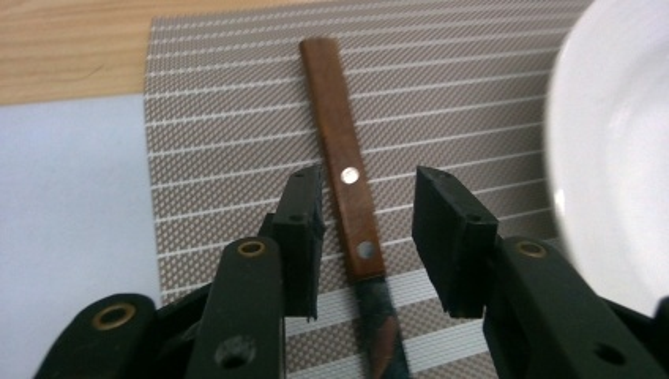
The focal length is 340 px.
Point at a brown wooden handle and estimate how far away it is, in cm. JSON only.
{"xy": [319, 49], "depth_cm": 14.4}
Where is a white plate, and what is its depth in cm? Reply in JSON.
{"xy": [606, 130], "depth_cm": 13.4}
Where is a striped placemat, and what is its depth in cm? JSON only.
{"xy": [448, 59], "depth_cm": 16.4}
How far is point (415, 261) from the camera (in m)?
0.133
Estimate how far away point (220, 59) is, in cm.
15.0
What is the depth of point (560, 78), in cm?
12.1
